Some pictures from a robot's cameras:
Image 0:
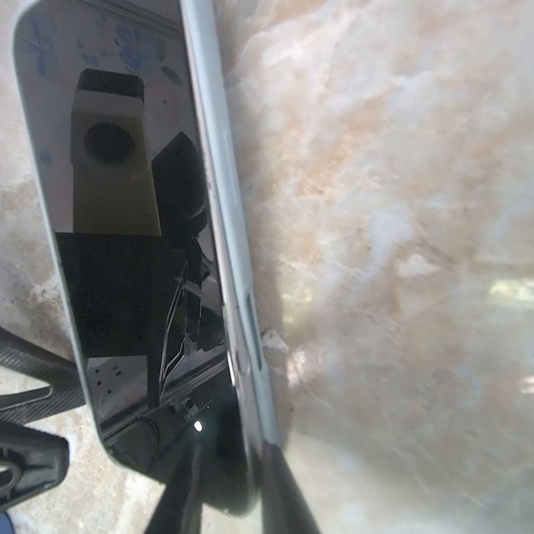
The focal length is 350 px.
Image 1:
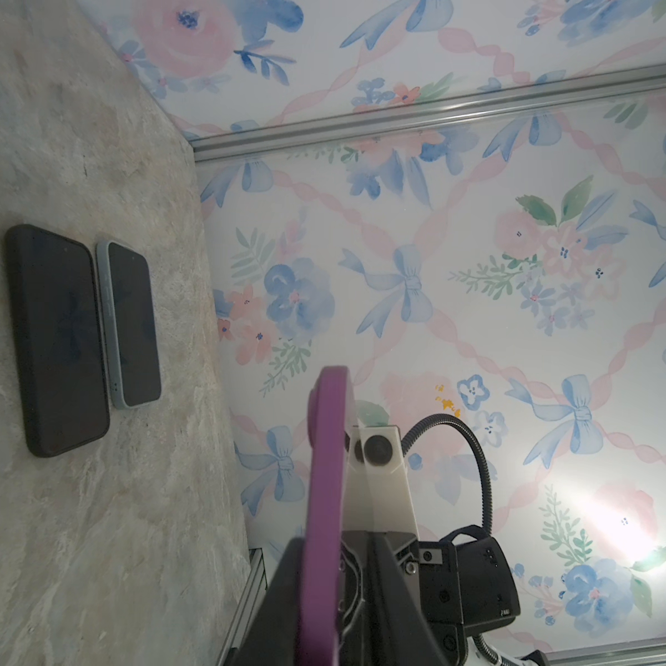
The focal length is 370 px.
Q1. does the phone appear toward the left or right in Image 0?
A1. left

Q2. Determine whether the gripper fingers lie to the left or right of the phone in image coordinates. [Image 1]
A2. right

